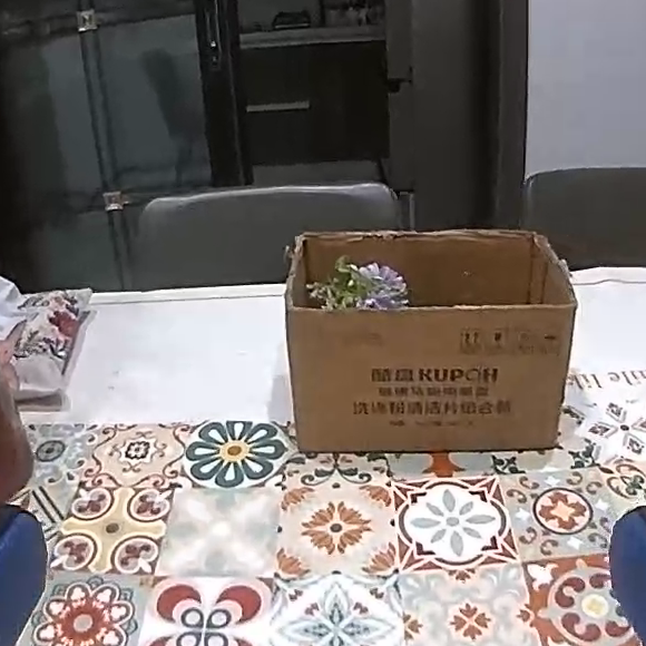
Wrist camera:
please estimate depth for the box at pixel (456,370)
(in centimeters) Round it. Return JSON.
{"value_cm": 55}

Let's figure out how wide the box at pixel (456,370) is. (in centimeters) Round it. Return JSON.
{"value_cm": 23}

